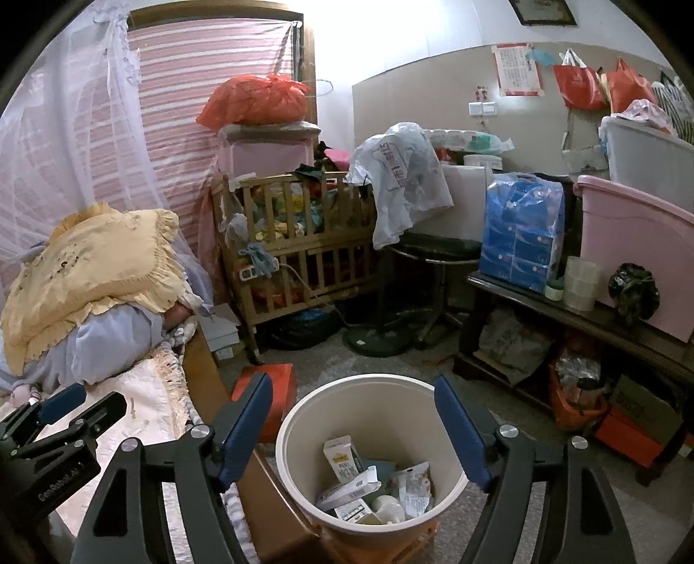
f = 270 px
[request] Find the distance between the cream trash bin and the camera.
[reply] roughly 494 millimetres
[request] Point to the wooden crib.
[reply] (299, 243)
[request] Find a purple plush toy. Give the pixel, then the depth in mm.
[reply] purple plush toy not found
